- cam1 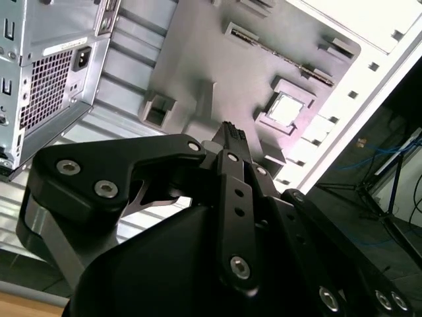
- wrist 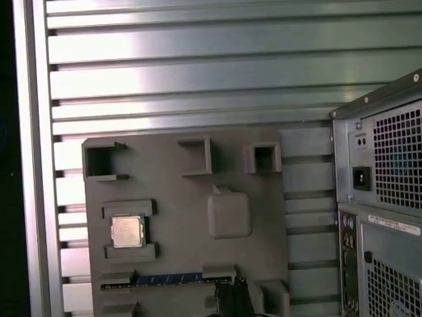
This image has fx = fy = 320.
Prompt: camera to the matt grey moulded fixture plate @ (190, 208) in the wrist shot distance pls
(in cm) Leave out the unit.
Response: 35.1

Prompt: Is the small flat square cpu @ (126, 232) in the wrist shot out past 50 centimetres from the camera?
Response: No

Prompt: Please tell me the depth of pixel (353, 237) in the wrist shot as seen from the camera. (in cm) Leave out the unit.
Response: 31.3

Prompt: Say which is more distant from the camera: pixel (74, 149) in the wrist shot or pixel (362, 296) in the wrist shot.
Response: pixel (74, 149) in the wrist shot

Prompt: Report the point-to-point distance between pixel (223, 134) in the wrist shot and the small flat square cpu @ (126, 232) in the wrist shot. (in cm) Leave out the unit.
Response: 14.8

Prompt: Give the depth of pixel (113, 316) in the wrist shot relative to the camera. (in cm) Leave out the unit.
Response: 32.2

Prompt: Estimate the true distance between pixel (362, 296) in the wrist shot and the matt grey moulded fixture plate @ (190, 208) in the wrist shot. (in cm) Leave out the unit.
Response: 19.2

